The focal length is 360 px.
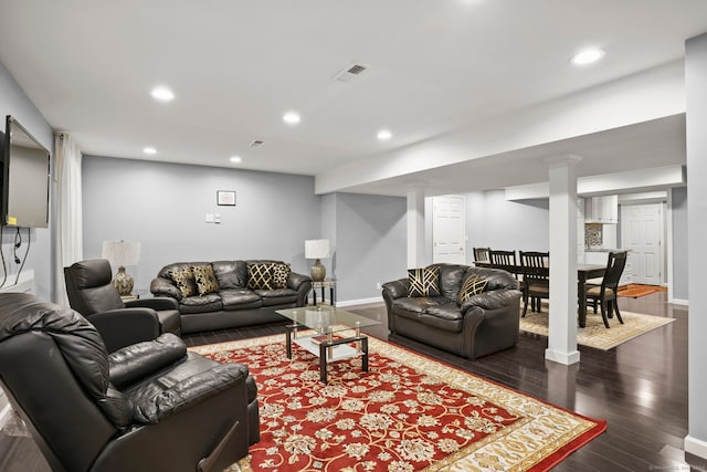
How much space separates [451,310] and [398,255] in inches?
140

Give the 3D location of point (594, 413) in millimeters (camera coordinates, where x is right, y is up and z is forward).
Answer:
(1717, -1265, 2584)

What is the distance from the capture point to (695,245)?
2.14 meters

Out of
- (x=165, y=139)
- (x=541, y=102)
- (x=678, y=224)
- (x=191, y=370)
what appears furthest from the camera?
(x=678, y=224)

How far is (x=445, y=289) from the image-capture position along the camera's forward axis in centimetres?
479

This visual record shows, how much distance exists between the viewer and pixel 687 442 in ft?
7.04

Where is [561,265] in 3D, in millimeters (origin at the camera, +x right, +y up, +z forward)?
(2084, -298, 3635)

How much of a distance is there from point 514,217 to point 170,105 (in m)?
7.75

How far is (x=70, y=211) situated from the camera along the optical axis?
4164mm

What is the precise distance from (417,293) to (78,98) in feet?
13.4

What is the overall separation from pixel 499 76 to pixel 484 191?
652 cm

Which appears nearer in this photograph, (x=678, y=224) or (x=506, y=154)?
(x=506, y=154)

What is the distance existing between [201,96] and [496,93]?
249cm

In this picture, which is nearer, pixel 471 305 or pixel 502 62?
pixel 502 62

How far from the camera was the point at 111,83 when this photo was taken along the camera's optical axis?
2.83 metres

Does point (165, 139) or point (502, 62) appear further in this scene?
point (165, 139)

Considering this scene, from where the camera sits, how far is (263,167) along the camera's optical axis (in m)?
6.20

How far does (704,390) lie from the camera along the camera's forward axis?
210 centimetres

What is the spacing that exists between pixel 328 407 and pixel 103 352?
1.69 m

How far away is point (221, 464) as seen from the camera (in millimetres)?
1874

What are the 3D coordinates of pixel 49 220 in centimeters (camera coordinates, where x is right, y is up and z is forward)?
(-293, 15, 350)

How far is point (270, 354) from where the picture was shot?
3.91m

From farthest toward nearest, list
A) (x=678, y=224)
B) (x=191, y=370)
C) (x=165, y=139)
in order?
(x=678, y=224)
(x=165, y=139)
(x=191, y=370)
